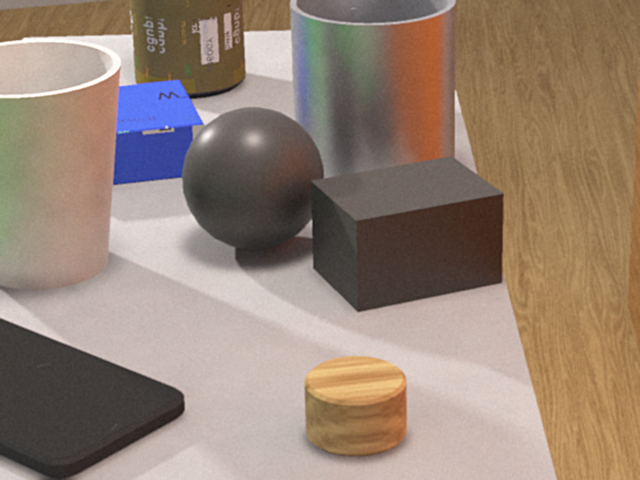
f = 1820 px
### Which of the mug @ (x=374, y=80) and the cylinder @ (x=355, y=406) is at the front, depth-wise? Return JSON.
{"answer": "cylinder"}

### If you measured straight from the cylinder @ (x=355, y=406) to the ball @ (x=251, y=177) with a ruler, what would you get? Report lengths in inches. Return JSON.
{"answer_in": 7.1}

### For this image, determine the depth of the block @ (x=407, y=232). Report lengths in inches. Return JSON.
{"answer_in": 31.0}

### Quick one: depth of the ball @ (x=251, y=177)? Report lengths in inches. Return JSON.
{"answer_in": 32.2}

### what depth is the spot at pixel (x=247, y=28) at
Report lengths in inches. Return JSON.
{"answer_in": 161.4}

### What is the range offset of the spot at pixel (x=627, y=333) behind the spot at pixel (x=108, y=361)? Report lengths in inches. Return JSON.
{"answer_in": 75.2}

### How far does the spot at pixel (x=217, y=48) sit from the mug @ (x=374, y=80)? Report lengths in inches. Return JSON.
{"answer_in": 7.8}

